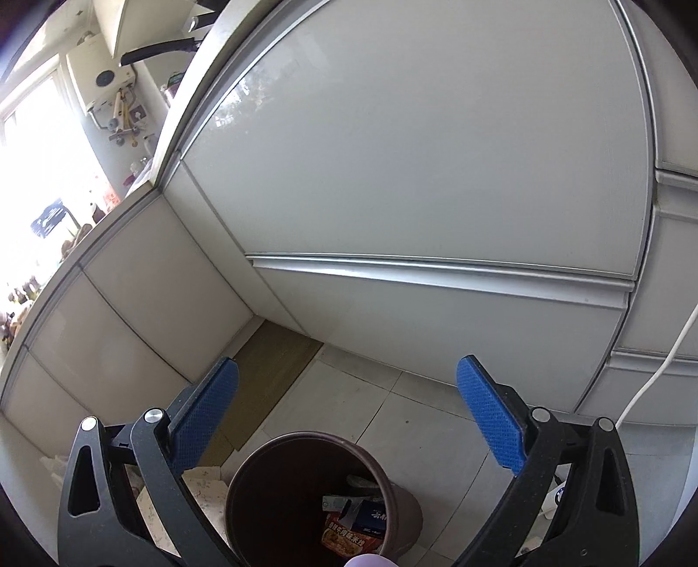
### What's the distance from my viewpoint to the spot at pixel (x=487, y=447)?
Approximately 427 millimetres.

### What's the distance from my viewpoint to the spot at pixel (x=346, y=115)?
Approximately 219 millimetres.

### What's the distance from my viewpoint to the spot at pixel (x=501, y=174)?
Approximately 176 millimetres.

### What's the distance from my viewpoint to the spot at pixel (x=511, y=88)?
Approximately 121 millimetres.

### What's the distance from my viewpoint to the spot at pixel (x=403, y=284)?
Approximately 354 millimetres.

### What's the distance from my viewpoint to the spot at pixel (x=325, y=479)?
Approximately 403 millimetres.

